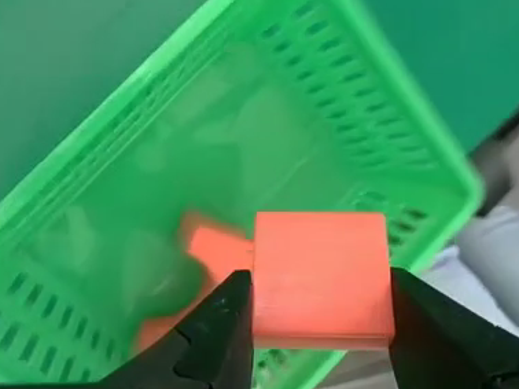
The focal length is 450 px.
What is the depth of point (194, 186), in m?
0.18
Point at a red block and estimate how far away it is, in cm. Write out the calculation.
Position in the image: (320, 278)
Edges: (254, 280), (389, 280)
Apparent size = 389 - 254 = 135 px
Actual size ≈ 2.9 cm
Depth = focal length * actual size / apparent size = 450 * 2.9 / 135 = 9.7 cm
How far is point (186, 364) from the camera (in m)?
0.06
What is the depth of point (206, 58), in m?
0.16
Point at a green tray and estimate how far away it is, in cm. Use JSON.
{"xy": [103, 226], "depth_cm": 17.4}
